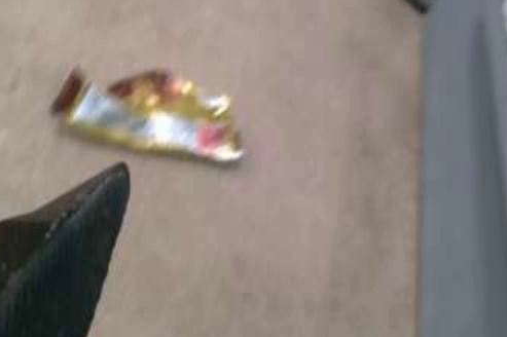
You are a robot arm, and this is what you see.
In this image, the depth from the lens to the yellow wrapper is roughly 59.1 centimeters.
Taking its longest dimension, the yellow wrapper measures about 21.0 centimeters.
